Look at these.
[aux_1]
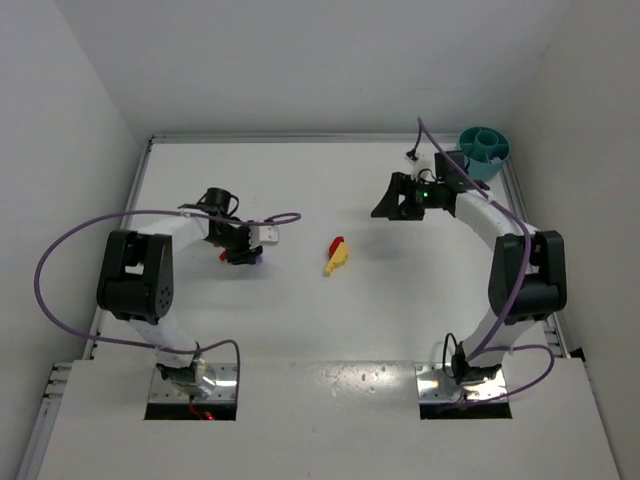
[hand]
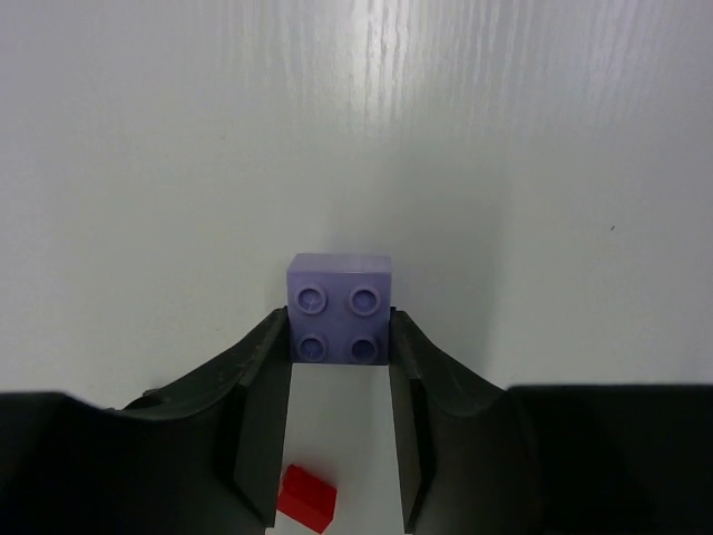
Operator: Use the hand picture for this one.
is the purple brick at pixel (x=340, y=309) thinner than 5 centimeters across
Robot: Yes
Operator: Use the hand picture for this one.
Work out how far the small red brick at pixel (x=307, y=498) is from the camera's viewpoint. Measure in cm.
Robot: 17.5 centimeters
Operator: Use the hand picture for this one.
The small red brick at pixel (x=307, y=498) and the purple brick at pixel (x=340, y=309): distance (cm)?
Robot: 9.3 centimeters
